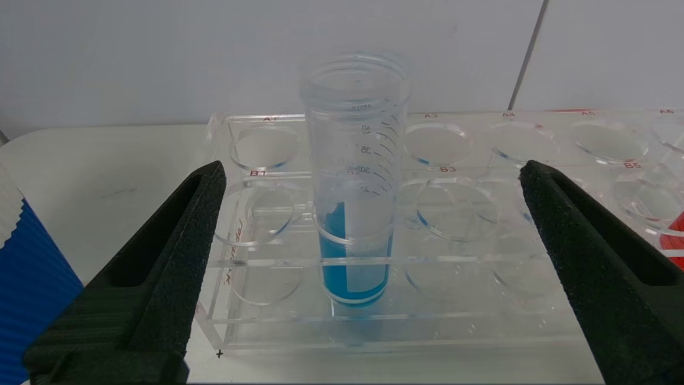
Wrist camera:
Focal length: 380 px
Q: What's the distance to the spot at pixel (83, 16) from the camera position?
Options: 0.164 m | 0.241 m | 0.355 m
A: 0.241 m
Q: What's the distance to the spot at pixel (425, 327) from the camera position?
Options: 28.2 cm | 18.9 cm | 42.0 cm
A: 18.9 cm
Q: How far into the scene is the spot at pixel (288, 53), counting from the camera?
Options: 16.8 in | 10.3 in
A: 10.3 in
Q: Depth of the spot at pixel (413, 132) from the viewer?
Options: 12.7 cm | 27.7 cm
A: 27.7 cm
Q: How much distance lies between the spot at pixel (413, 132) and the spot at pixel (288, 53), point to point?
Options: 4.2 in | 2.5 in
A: 4.2 in
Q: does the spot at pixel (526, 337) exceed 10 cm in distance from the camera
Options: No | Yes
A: Yes
